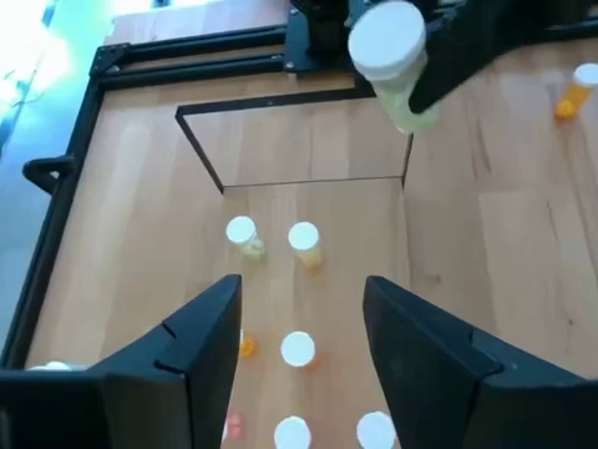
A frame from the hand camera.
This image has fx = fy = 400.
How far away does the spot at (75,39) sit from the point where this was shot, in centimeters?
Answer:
roughly 213.9 cm
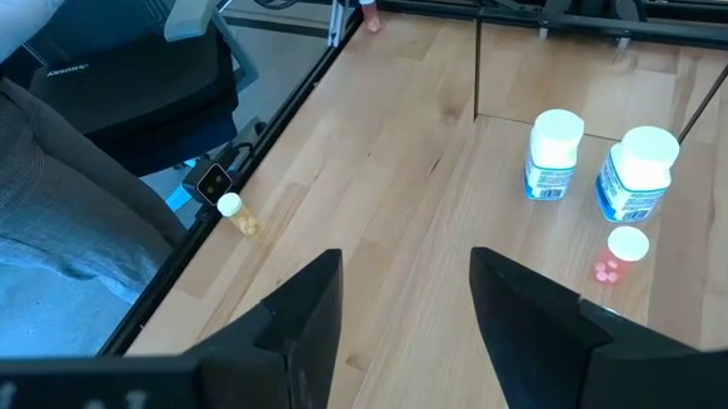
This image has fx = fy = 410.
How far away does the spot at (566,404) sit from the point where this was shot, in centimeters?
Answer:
roughly 6.6 cm
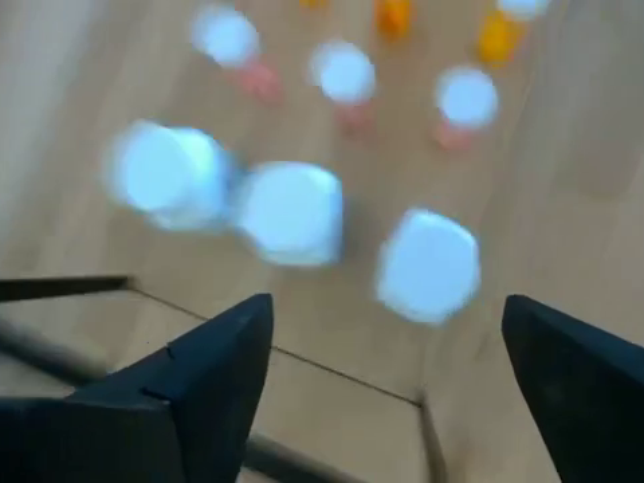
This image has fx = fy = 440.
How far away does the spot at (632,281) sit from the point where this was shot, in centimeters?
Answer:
roughly 28.2 cm
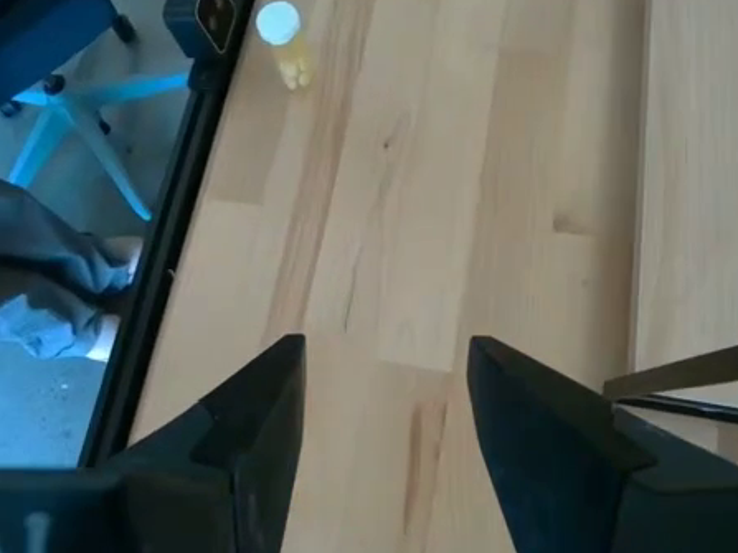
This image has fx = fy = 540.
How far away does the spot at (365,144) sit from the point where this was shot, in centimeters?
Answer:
roughly 36.5 cm
